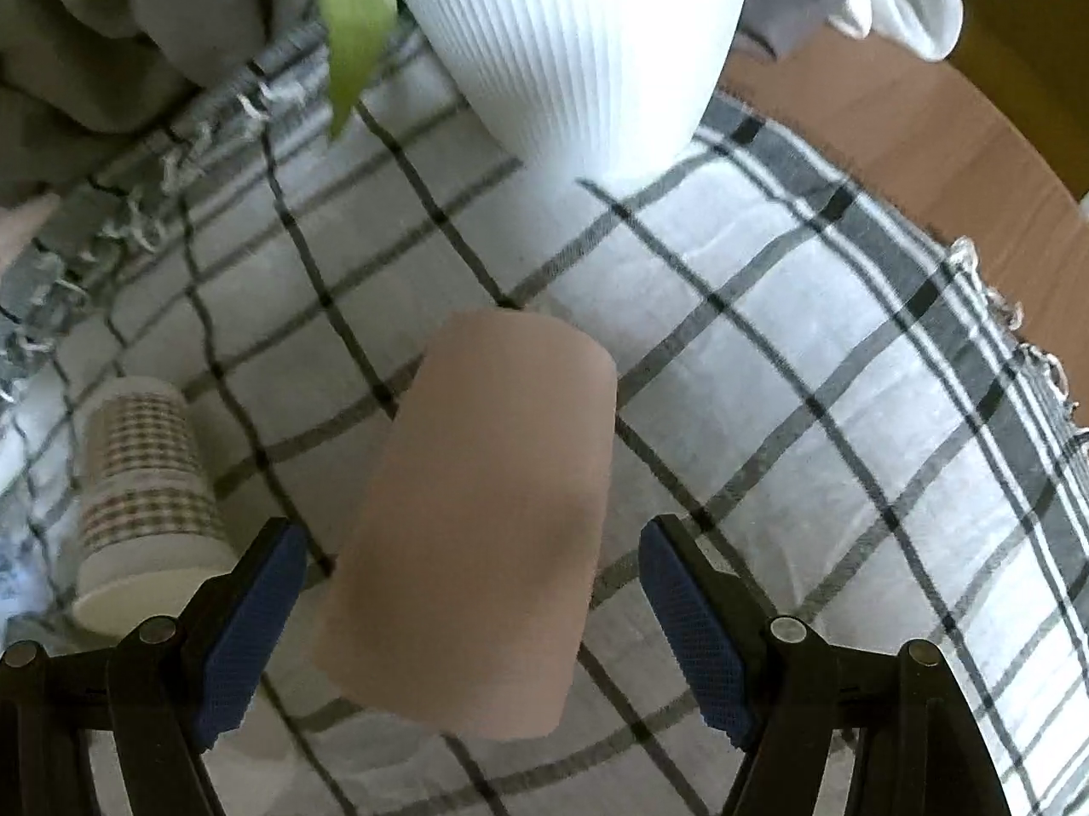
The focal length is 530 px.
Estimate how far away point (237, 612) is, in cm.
7.9
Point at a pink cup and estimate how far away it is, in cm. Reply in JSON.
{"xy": [480, 524], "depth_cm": 11.4}
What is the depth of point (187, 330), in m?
0.24
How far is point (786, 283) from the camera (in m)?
0.18
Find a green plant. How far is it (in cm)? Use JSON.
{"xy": [359, 26], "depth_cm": 10.8}
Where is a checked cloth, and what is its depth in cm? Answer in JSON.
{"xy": [761, 345], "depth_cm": 17.3}
